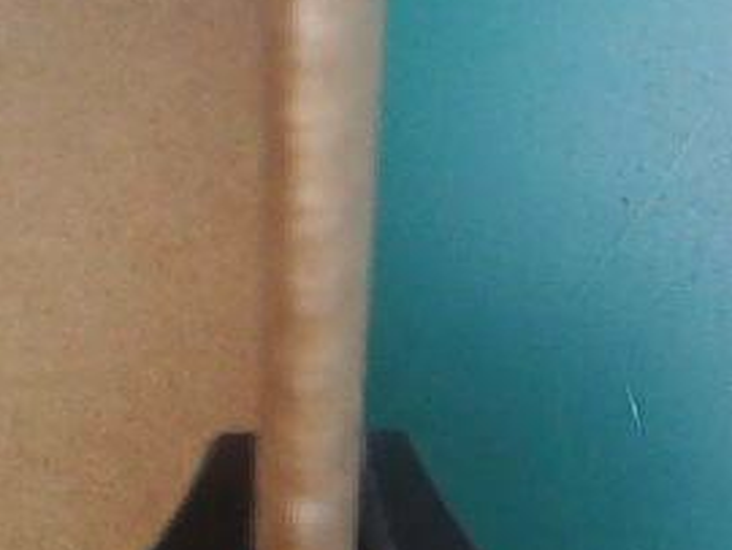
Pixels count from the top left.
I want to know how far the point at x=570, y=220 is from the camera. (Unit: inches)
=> 15.0
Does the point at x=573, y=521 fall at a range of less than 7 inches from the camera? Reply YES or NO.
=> NO
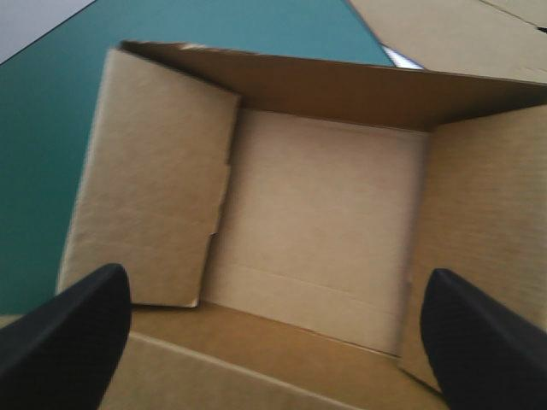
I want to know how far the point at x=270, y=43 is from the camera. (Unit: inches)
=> 15.4
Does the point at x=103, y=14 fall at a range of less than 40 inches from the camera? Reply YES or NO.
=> YES
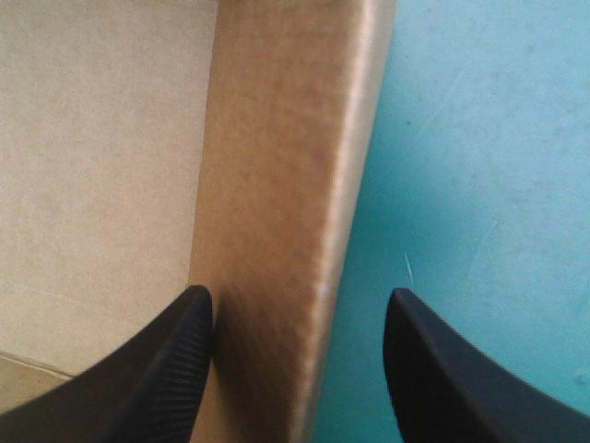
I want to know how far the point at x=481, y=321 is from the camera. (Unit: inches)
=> 6.9
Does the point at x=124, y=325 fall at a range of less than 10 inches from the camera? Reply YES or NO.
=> YES
